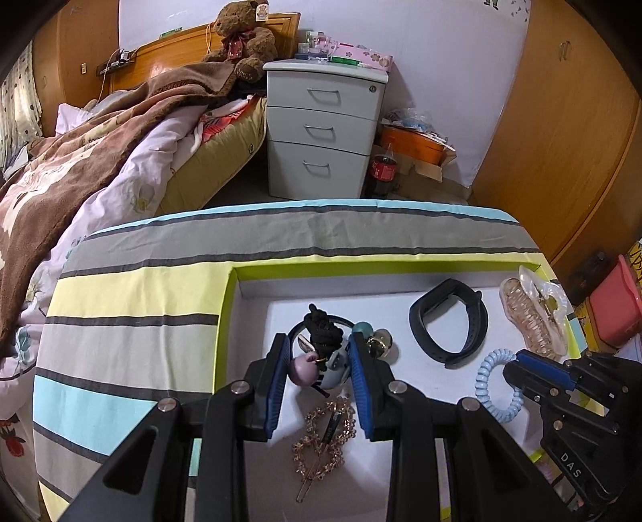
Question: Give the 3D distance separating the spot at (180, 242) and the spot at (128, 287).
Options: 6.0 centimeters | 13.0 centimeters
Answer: 6.0 centimeters

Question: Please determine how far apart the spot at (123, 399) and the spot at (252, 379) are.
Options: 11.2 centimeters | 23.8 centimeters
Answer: 11.2 centimeters

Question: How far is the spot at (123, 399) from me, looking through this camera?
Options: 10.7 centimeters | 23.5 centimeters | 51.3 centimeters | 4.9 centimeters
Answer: 10.7 centimeters

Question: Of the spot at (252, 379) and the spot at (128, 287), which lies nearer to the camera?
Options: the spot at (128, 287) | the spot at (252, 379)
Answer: the spot at (252, 379)

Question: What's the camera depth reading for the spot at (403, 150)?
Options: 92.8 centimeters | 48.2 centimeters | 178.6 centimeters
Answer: 92.8 centimeters

